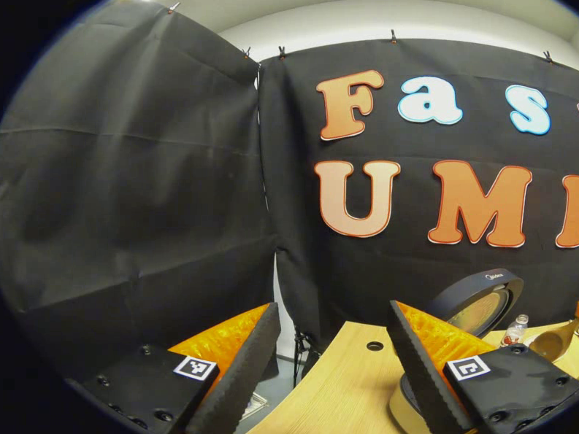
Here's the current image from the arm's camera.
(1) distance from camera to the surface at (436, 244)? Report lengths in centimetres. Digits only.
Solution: 66.3
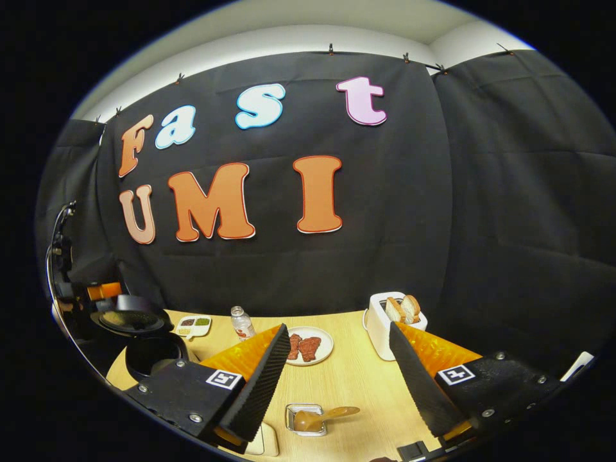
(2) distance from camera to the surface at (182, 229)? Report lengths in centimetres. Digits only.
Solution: 74.1
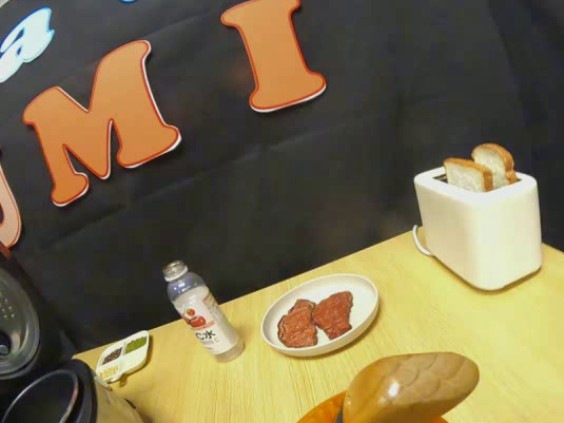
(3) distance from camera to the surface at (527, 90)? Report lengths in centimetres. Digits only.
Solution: 63.0
